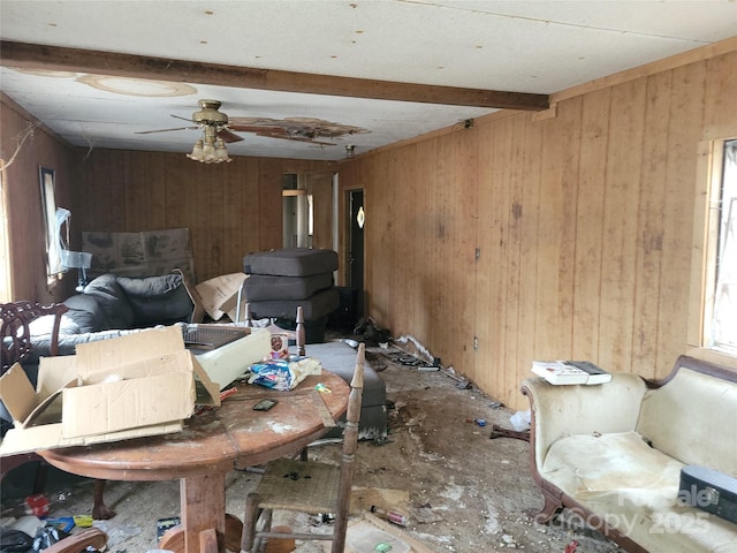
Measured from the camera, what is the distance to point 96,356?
189 centimetres

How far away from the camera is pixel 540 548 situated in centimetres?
233

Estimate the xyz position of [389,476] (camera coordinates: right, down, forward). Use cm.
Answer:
(12, 117, 299)

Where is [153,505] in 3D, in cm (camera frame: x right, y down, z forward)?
(-113, 120, 268)

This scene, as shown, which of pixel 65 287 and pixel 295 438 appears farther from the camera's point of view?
pixel 65 287

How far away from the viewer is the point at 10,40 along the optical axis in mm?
2400

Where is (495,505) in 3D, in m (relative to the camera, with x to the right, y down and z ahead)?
(0.67, 1.21, 2.70)

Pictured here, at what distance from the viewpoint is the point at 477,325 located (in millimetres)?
4449

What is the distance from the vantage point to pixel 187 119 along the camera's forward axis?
4465mm

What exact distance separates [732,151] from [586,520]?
1839 mm

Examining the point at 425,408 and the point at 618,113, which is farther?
the point at 425,408

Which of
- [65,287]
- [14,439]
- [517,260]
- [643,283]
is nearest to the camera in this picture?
[14,439]

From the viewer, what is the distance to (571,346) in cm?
338

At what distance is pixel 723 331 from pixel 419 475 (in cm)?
177

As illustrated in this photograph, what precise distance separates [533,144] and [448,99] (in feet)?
2.62

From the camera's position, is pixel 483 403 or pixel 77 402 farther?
pixel 483 403

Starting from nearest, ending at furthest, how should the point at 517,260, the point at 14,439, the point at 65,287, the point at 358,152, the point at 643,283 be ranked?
the point at 14,439 < the point at 643,283 < the point at 517,260 < the point at 65,287 < the point at 358,152

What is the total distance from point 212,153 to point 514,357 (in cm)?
271

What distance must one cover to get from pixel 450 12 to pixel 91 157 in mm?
6009

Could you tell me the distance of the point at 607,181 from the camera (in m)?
3.06

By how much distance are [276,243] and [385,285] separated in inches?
82.1

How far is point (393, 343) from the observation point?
19.9 feet

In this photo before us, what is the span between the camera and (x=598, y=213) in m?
3.13
